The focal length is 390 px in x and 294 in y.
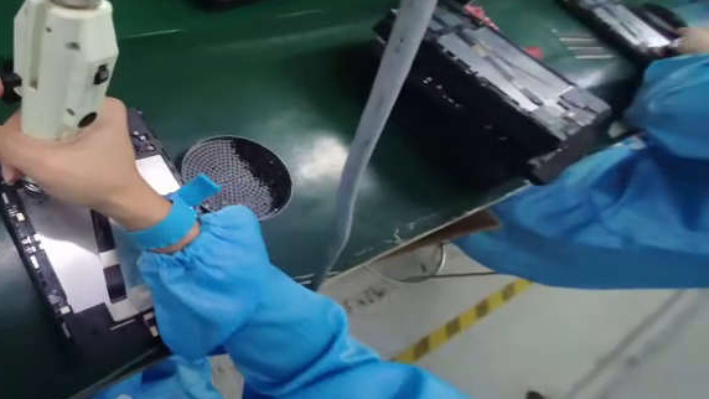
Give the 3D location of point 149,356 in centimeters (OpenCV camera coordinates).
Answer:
(-14.1, 16.3, 28.3)

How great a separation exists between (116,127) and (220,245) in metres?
0.11

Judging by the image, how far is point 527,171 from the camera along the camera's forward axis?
557mm

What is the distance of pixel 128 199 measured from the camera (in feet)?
0.65

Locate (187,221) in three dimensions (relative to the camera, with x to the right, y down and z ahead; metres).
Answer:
(-0.092, 0.021, 0.234)

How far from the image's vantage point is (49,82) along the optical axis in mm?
122

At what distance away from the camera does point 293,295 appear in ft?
0.93

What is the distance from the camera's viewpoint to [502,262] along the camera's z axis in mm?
1199

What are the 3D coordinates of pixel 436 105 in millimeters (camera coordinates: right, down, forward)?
(80, -137, 527)

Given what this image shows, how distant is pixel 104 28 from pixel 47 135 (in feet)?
0.26

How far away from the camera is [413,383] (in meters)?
0.28

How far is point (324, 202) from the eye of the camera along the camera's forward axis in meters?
0.48

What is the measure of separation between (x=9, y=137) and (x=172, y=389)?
0.38m

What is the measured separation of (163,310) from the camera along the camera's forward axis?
26.6 cm

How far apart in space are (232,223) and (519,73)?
45.4cm

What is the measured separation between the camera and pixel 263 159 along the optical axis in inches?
16.26
